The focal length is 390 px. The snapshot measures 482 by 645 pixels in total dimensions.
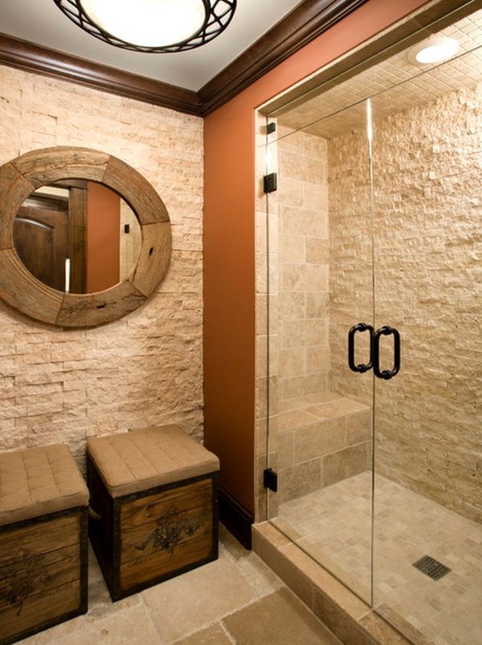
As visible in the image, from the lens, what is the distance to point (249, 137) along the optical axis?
6.40 ft

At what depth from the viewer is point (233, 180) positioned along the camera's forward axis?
6.77 ft

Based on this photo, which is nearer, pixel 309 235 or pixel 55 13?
pixel 55 13

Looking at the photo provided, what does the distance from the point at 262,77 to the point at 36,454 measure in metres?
2.05

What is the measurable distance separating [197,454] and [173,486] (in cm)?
19

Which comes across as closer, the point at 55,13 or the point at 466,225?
the point at 55,13

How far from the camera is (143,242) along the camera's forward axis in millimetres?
2146

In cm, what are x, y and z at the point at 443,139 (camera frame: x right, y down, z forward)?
(110, -99, 215)

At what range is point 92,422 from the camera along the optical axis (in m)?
2.07

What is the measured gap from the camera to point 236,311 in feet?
6.79

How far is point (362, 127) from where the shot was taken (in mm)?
2260

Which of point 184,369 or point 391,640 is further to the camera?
point 184,369

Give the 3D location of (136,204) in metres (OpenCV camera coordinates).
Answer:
(-0.56, -0.63, 2.11)

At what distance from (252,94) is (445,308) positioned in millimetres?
1522

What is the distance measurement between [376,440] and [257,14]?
234cm

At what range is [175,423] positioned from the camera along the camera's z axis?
2.31m

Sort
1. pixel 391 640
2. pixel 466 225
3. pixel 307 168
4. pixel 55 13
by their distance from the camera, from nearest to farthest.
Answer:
pixel 391 640
pixel 55 13
pixel 466 225
pixel 307 168

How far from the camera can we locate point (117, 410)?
2133mm

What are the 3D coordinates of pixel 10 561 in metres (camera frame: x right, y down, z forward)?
(-0.81, 0.84, 1.38)

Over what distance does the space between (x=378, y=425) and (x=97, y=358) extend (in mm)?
1742

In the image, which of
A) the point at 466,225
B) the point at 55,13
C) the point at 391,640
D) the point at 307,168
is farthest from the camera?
the point at 307,168

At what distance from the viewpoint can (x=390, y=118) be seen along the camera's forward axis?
86.9 inches

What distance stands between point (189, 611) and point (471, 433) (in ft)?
5.40
